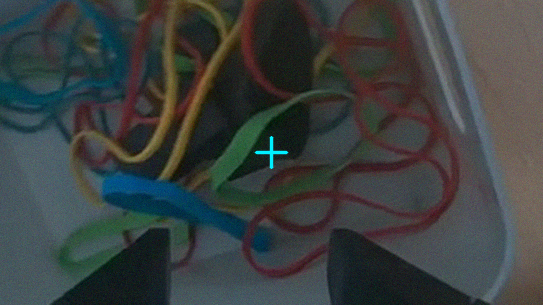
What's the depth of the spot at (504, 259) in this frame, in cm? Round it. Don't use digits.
Thirteen centimetres.

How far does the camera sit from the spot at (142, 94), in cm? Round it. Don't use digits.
Nineteen centimetres.

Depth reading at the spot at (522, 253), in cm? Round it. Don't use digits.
Twenty-one centimetres.

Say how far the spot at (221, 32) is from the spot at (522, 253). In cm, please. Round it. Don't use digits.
Thirteen centimetres.

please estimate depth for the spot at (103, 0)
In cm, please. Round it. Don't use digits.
Twenty-one centimetres.

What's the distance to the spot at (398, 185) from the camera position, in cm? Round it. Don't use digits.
Twenty-one centimetres.

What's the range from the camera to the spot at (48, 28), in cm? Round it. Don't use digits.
Twenty-two centimetres.

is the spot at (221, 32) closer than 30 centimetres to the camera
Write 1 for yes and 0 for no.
1

